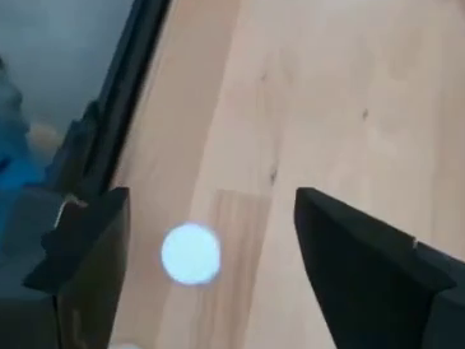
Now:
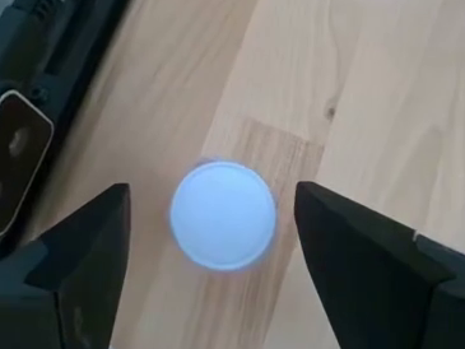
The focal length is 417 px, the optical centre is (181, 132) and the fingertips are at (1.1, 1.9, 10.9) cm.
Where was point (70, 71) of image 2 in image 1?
[98, 173]
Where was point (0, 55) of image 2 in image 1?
[58, 177]
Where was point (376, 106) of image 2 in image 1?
[303, 169]
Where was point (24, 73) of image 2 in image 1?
[73, 184]
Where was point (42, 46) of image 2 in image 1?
[80, 163]
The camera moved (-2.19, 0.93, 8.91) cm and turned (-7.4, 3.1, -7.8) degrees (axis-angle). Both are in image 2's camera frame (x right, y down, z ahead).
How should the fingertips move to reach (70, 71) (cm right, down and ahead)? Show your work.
Same point in image 1: (98, 173)
Lens distortion: small
Corrected for the turn = (98, 173) rotated by (7.4, -3.1, 7.8) degrees = (73, 106)
Parallax in y = 106 − 71 = 35 px
Pixels from centre = 106 − 132 = -26 px
Depth = (focal length × move down − pixels from centre × move ahead) / parallax = (417 × 0.93 − (-26) × 8.91) / 35 = (387.81 − (-231.66)) / 35 = 619.47 / 35 = 17.7 cm
Right of the camera = (x − centre x) × depth / focal length = (70 − 181) × 17.7 / 417 = -4.7 cm
Down from the camera = (y − centre y) × depth / focal length = (71 − 132) × 17.7 / 417 = -2.6 cm
From the fingertips = (right, down, depth) − fingertips = (-4.7, -2.6, 17.7) − (1.1, 1.9, 10.9) = (-5.8, -4.5, 6.8) cm
If I closed now, would that point be between the fingertips? no
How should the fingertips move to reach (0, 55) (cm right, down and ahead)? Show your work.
Same point in image 1: (58, 177)
Lens distortion: small
Corrected for the turn = (58, 177) rotated by (7.4, -3.1, 7.8) degrees = (32, 105)
Parallax in y = 105 − 55 = 50 px
Pixels from centre = 105 − 132 = -27 px
Depth = (focal length × move down − pixels from centre × move ahead) / parallax = (417 × 0.93 − (-27) × 8.91) / 50 = (387.81 − (-240.57)) / 50 = 628.38 / 50 = 12.6 cm
Right of the camera = (x − centre x) × depth / focal length = (0 − 181) × 12.6 / 417 = -5.5 cm
Down from the camera = (y − centre y) × depth / focal length = (55 − 132) × 12.6 / 417 = -2.3 cm
From the fingertips = (right, down, depth) − fingertips = (-5.5, -2.3, 12.6) − (1.1, 1.9, 10.9) = (-6.6, -4.2, 1.7) cm
If I closed now, would that point be between the fingertips? no
